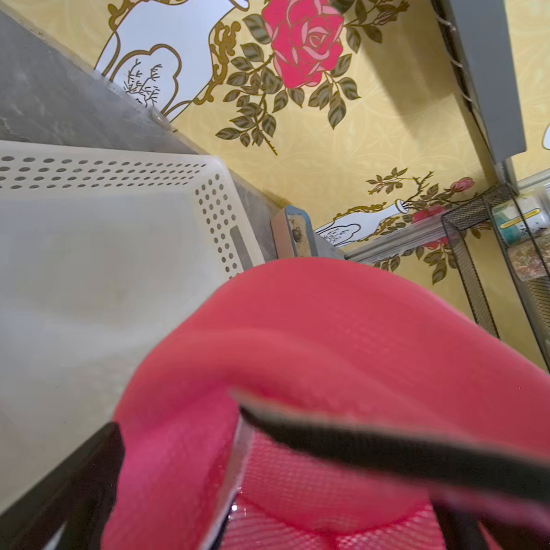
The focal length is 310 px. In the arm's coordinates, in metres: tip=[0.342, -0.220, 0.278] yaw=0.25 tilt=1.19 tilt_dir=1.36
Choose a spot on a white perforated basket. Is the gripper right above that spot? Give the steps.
White perforated basket: pixel (35, 256)
Going straight down, the gripper lands at: (23, 449)
Gap right in the image ≈ -0.041 m (measured in the arm's xy plane; from this camera angle, the point appears right of the landing spot)
Gap up in the image ≈ 0.154 m
Image right, in the arm's axes = (cos(yaw), sin(yaw)) = (cos(0.25), sin(0.25)) = (0.969, 0.247)
Image up, in the arm's axes = (-sin(yaw), cos(yaw)) = (-0.247, 0.969)
Move = gap right × image right + gap up × image up = -0.041 × (0.969, 0.247) + 0.154 × (-0.247, 0.969) = (-0.078, 0.139) m
New position = tip + move = (0.342, -0.220) + (-0.078, 0.139) = (0.264, -0.081) m
Distance to move = √((-0.078)² + 0.139²) = 0.159 m
Lined up (within 0.02 m)? 0.159 ≥ 0.02, so no
